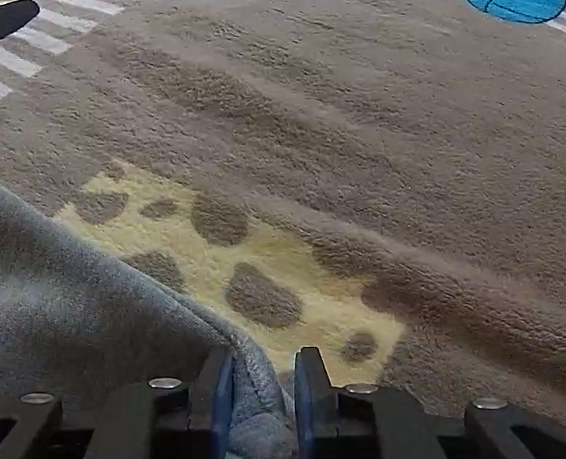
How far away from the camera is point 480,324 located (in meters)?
0.20

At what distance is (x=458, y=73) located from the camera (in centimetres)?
30.0

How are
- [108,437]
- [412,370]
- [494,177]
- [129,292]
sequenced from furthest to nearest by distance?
[494,177] > [412,370] > [129,292] > [108,437]

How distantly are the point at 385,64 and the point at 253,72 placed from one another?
71mm

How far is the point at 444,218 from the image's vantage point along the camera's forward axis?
23.4 centimetres

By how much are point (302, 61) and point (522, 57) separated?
13.4 centimetres

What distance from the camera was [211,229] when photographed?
0.23m

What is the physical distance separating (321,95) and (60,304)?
172 millimetres

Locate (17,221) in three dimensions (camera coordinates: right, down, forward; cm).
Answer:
(-8.1, -0.2, 16.6)

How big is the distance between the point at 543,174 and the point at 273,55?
5.89 inches

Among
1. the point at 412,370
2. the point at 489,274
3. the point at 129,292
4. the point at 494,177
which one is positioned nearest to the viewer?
the point at 129,292

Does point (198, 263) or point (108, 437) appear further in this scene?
point (198, 263)

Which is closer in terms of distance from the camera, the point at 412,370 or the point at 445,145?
the point at 412,370

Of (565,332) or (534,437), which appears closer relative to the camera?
(534,437)

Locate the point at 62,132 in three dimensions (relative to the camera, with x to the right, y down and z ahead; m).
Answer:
(-0.103, -0.045, 0.259)

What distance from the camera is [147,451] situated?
7.6cm

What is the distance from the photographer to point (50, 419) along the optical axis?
82 mm

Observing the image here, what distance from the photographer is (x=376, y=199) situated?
9.41 inches

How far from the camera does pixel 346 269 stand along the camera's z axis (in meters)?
0.22

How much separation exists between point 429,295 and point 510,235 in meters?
0.05

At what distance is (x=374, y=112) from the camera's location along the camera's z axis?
0.897 ft

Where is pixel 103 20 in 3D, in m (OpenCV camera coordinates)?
(-0.105, -0.123, 0.320)

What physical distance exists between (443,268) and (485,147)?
0.258 feet
